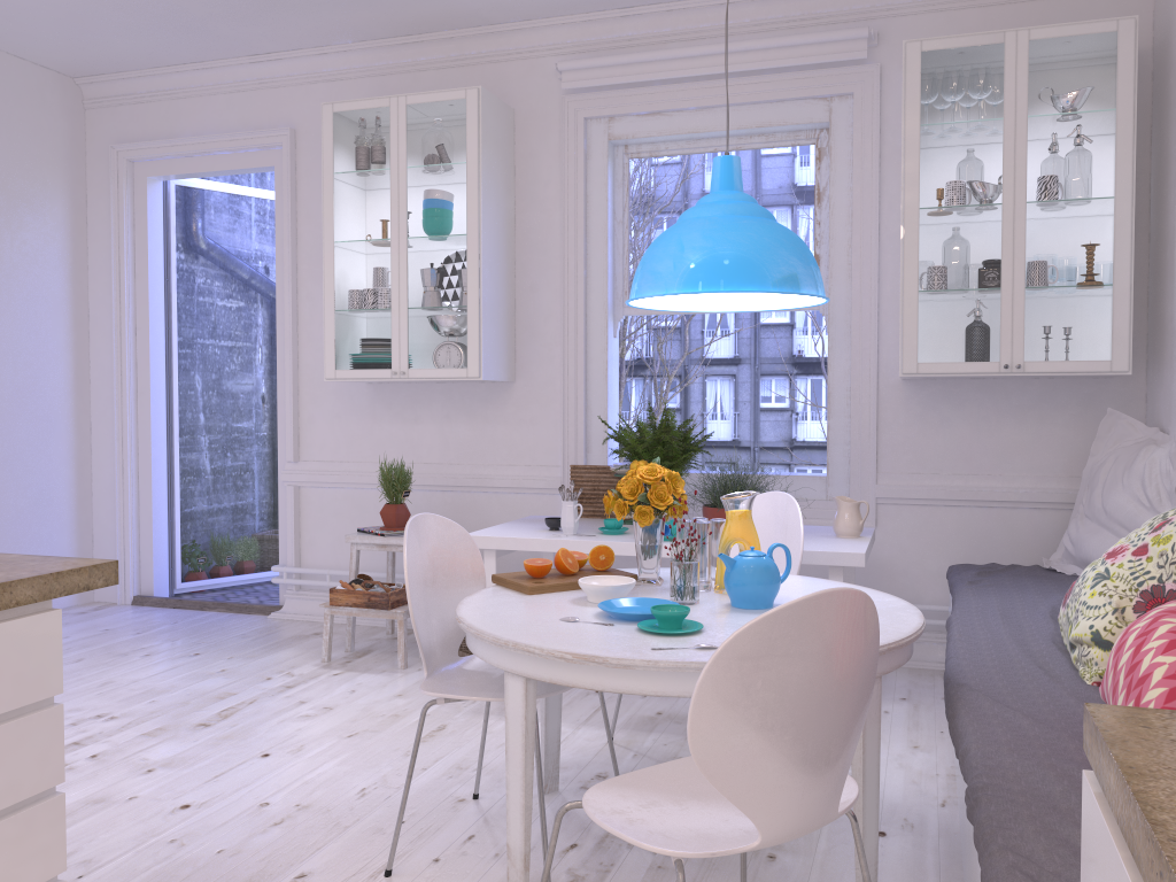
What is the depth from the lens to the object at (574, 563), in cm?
286.6
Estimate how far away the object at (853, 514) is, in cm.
390.6
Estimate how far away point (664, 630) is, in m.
2.249
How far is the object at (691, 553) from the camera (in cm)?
254.7
